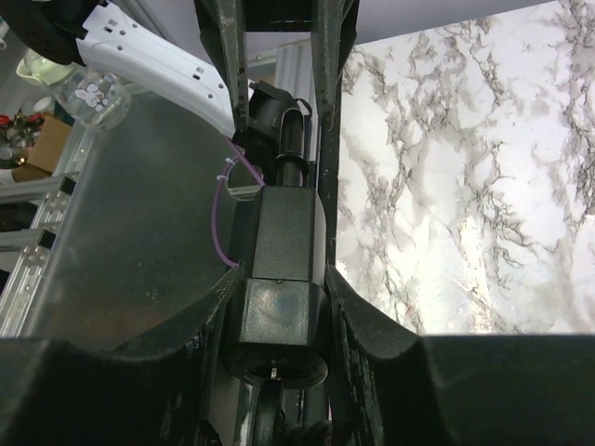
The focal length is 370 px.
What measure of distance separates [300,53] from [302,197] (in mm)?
654

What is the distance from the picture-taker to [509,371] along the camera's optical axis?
0.032m

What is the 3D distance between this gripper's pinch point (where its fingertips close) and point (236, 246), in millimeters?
402

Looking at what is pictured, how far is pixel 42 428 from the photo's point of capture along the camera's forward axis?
0.036 m

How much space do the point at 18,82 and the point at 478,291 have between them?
8.660ft

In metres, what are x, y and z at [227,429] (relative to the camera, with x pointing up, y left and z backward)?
(-0.061, 0.022, -0.107)

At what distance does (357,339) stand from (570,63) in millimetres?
602

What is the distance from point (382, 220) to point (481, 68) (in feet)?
0.928

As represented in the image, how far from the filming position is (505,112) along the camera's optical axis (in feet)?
1.620

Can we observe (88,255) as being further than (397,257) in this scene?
Yes

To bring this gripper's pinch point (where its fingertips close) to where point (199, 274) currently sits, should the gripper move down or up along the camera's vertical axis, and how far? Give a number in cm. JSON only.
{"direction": "down", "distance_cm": 5.4}

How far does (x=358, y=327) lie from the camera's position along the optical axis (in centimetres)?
8.3

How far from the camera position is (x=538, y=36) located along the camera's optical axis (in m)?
0.527

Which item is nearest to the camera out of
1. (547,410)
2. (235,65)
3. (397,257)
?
(547,410)

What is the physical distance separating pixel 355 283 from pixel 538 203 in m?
0.238

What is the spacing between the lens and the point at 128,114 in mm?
779

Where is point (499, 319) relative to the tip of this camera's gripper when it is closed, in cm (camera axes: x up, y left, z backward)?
(-8.3, -22.3, -24.4)

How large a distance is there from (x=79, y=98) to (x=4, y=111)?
1806 millimetres

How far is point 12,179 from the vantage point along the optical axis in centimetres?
172.9

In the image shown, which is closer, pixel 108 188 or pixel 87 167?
pixel 108 188

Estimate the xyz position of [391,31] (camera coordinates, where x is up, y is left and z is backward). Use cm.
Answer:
(34.3, -16.2, -64.0)

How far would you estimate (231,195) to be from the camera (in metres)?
0.587

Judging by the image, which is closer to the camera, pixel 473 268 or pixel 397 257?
pixel 473 268

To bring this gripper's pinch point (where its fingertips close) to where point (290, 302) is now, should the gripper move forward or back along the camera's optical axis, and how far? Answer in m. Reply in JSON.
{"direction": "back", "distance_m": 0.059}

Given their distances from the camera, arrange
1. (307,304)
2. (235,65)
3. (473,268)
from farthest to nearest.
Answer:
(473,268) → (235,65) → (307,304)

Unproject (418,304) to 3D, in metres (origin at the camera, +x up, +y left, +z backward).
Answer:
(-0.093, -0.139, -0.427)

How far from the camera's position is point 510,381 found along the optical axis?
31mm
